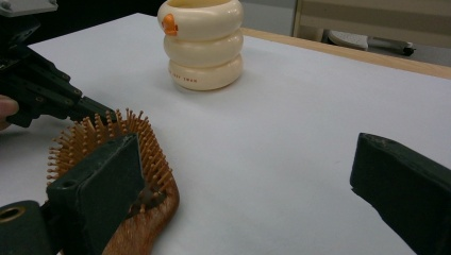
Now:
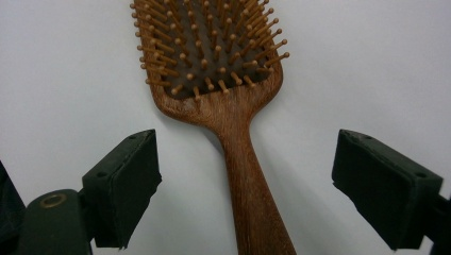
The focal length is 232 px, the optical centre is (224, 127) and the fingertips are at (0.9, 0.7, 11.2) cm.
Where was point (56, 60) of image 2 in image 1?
out of view
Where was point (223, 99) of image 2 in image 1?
[123, 229]
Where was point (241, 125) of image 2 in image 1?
[139, 250]
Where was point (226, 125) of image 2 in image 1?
[123, 254]
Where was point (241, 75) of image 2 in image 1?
[139, 205]
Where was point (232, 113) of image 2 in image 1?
[130, 240]
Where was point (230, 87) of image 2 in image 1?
[130, 217]
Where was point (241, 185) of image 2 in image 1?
out of view
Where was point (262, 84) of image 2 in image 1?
[158, 207]
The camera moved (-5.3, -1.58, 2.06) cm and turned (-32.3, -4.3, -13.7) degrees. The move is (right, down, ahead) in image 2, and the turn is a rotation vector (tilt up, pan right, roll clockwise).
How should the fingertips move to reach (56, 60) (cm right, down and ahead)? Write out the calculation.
Match in image 1: out of view, so can't triangulate
Depth by eye ~ 15.7 cm
Right of the camera = (x - centre x) * depth / focal length = (56 - 224) * 15.7 / 232 = -11.4 cm
Down from the camera = (y - centre y) * depth / focal length = (60 - 127) * 15.7 / 232 = -4.5 cm
From the fingertips = (right, down, depth) - fingertips = (-11.4, -4.5, 15.7) - (0.9, 0.7, 11.2) = (-12.3, -5.2, 4.5) cm
Between the fingers? no
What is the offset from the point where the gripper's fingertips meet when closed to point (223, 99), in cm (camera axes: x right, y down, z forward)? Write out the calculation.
Match in image 1: (123, 229)
Lens distortion: small
Corrected for the turn = (123, 229) rotated by (32.3, 4.3, 13.7) degrees = (143, 70)
Disparity in x = 143 - 223 = -80 px
Pixels from centre = 143 - 224 = -81 px
Depth = (focal length * move right - pixels from centre * move ahead) / disparity = (232 * (-5.3) - (-81) * 2.06) / (-80) = (-1229.6 - (-166.86)) / (-80) = -1062.74 / (-80) = 13.3 cm
Right of the camera = (x - centre x) * depth / focal length = (223 - 224) * 13.3 / 232 = -0.1 cm
Down from the camera = (y - centre y) * depth / focal length = (99 - 127) * 13.3 / 232 = -1.6 cm
From the fingertips = (right, down, depth) - fingertips = (-0.1, -1.6, 13.3) - (0.9, 0.7, 11.2) = (-1.0, -2.3, 2.1) cm
Between the fingers? no
